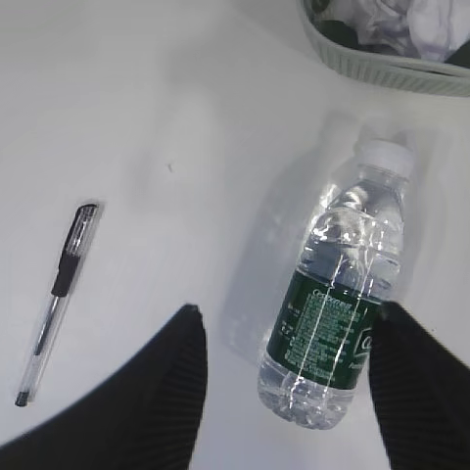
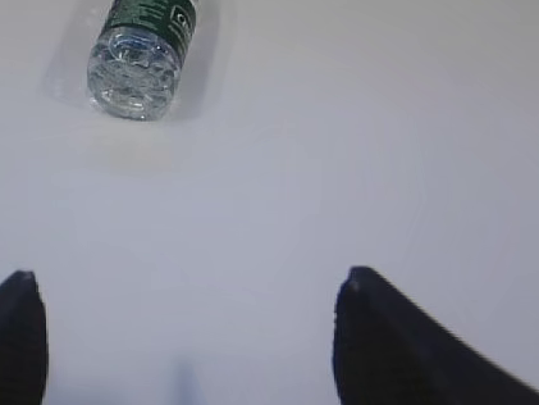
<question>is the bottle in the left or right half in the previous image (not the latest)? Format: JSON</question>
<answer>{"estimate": "right"}</answer>
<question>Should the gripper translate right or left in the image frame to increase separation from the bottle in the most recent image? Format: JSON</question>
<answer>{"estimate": "right"}</answer>
